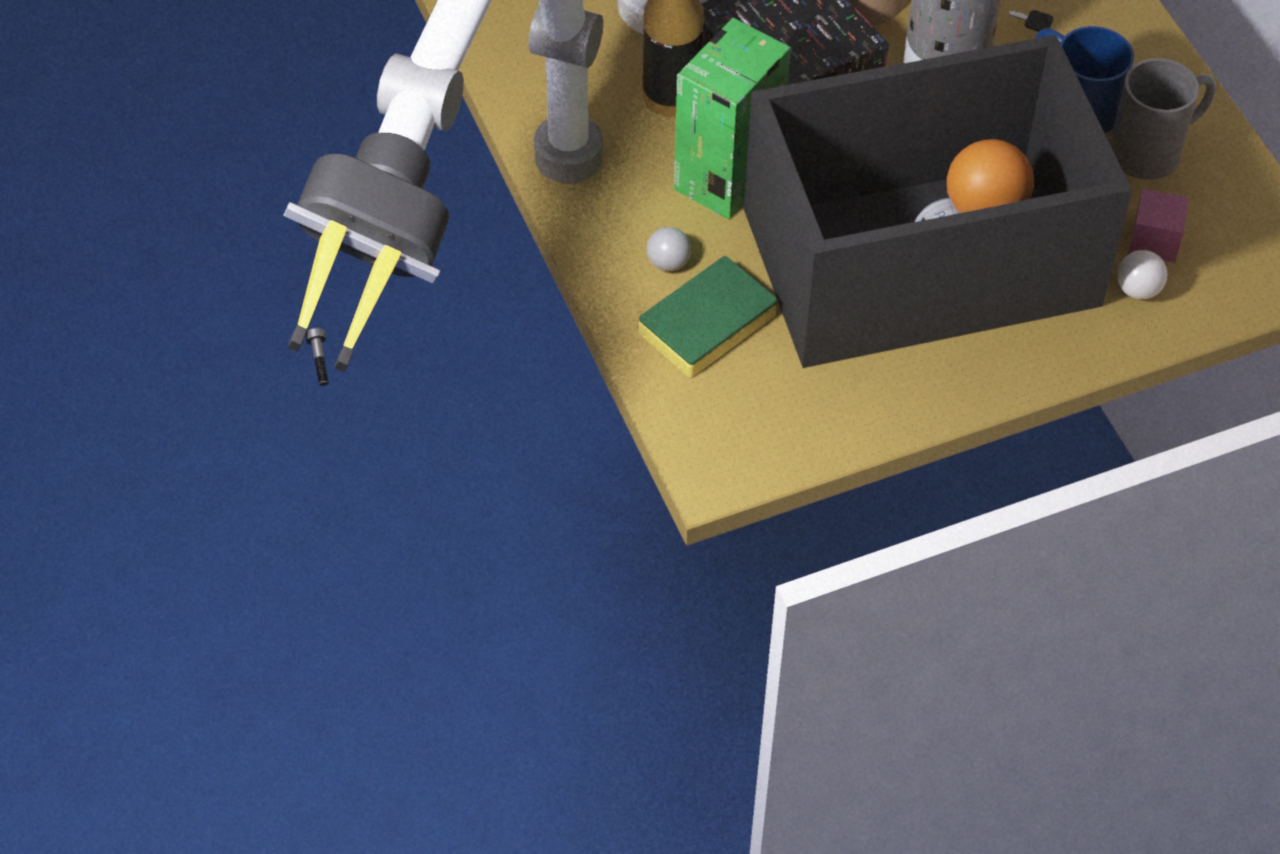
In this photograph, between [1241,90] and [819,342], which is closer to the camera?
[819,342]

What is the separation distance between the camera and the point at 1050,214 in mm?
2299

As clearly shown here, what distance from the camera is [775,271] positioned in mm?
2423

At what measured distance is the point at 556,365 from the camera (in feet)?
11.676

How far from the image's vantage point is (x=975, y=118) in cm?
246.3

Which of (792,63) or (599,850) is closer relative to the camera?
(792,63)

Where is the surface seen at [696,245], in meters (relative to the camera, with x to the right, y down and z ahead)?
(0.055, -0.177, 2.479)

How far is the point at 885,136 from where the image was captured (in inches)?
96.44

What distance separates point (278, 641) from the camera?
329.6cm

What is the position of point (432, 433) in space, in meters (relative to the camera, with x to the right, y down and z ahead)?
(-0.284, 0.009, 3.489)

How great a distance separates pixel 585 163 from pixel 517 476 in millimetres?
1008

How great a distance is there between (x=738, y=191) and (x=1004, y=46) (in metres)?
0.290

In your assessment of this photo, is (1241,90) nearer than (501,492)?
Yes

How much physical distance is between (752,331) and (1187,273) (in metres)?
0.430

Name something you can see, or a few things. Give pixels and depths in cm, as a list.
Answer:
- ball [668, 248]: 242.7 cm
- box [722, 113]: 238.5 cm

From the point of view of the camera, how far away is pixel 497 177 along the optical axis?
12.333 feet

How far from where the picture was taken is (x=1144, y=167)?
2520 millimetres

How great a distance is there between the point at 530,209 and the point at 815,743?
0.620m
